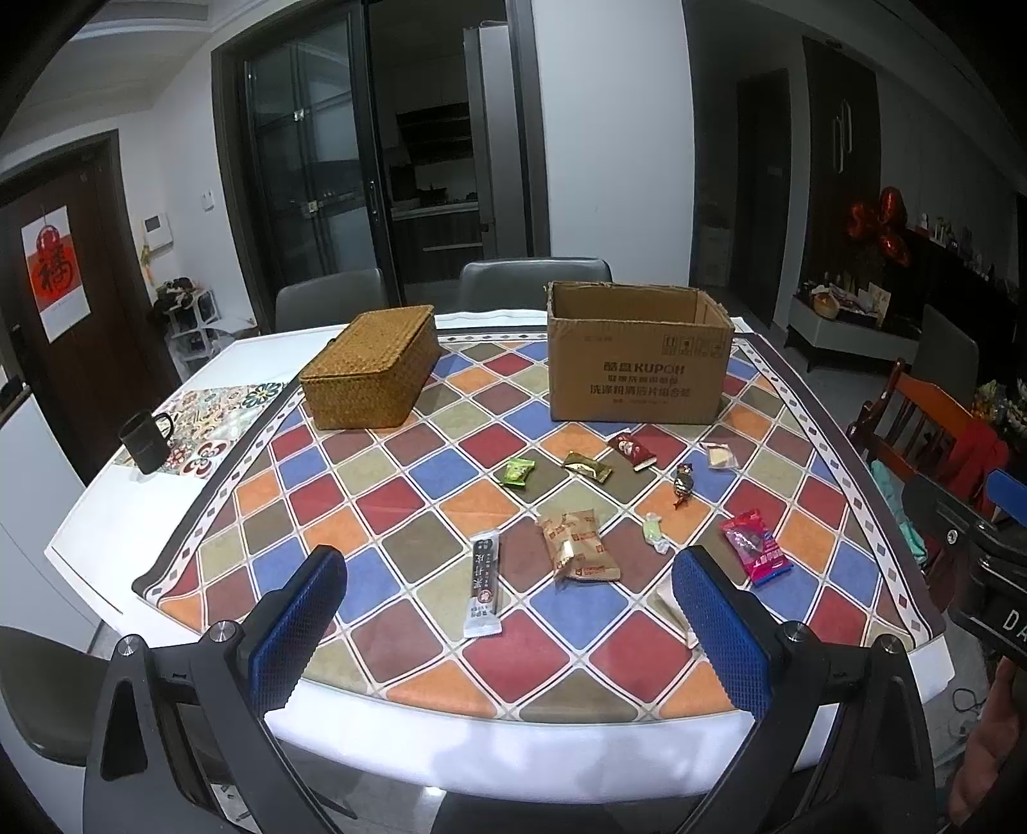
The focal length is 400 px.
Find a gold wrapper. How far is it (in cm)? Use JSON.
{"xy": [576, 461], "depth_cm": 46.2}
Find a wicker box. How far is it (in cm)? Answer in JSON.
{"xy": [365, 380], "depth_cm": 51.1}
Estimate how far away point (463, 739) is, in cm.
23.3
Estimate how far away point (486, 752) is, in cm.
22.4
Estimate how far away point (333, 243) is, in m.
1.636
